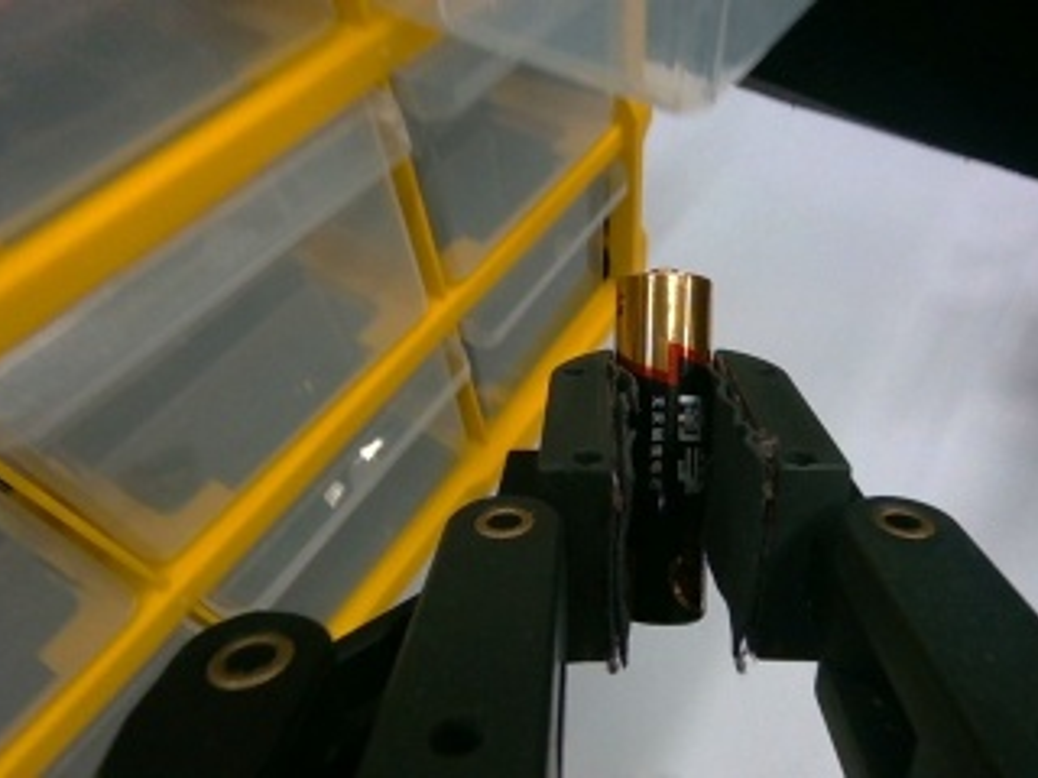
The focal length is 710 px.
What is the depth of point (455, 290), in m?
0.250
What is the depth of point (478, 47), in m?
0.198
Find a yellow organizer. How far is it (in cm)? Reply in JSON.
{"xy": [202, 273], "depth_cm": 15.0}
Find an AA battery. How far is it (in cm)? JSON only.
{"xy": [660, 296], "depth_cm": 9.2}
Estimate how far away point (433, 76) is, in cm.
18.6
